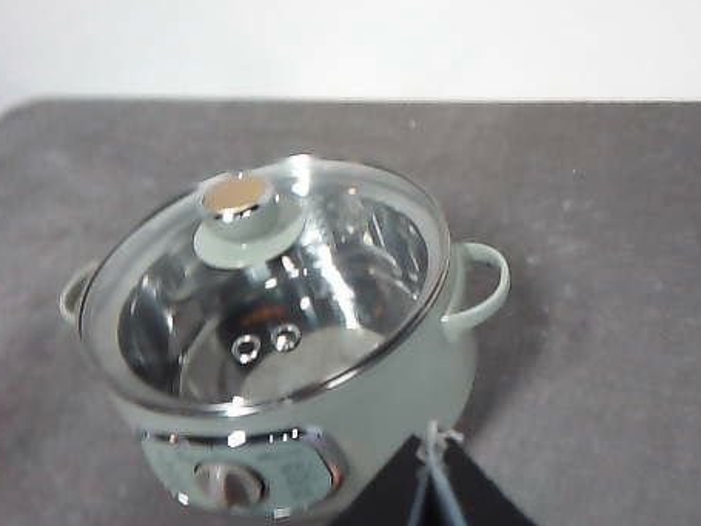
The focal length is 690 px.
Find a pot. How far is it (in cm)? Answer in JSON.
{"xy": [310, 395], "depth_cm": 36.8}
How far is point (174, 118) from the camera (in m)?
0.892
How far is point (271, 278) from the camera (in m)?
0.518
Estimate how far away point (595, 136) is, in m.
0.723
